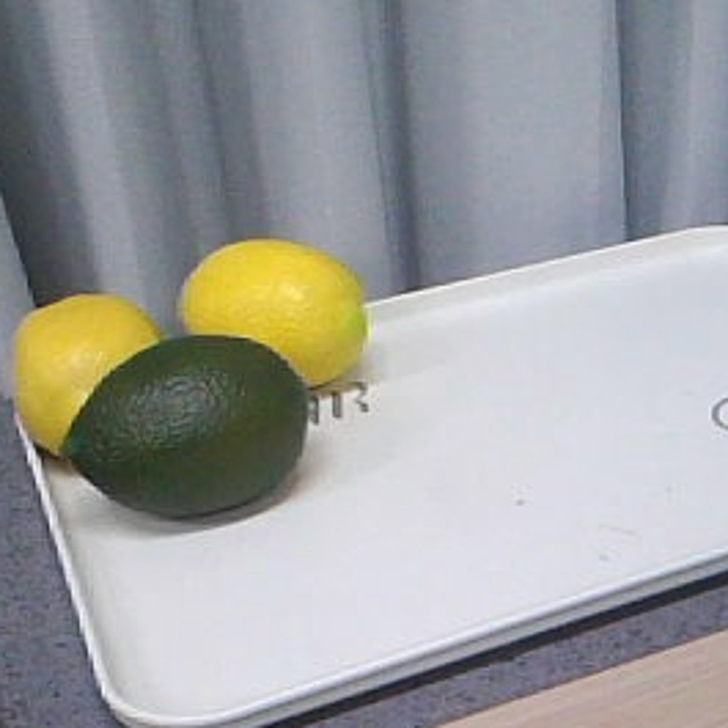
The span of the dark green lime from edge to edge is 73 mm.
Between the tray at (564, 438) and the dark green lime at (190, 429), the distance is 150 mm.
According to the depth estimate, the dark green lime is 461 mm from the camera.
